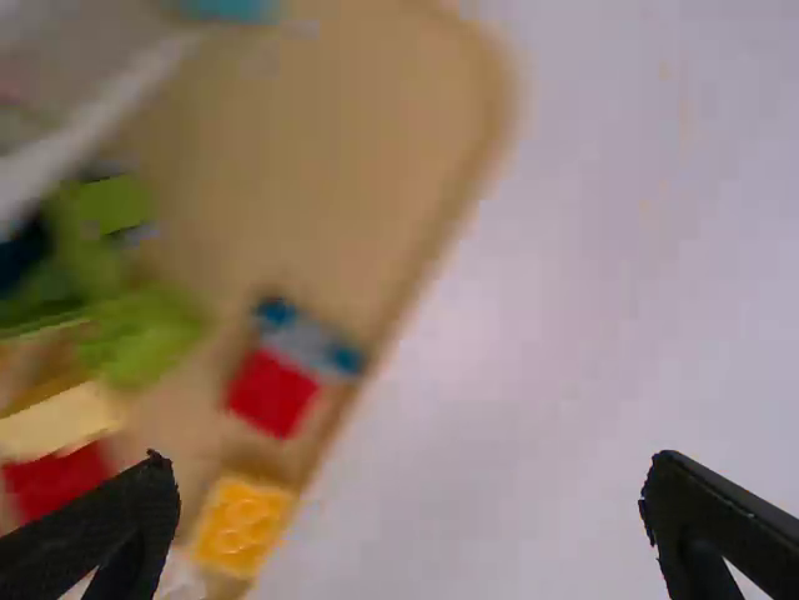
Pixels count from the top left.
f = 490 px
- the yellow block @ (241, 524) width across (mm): 40
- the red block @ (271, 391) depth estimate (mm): 210
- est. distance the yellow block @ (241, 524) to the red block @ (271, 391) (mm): 75
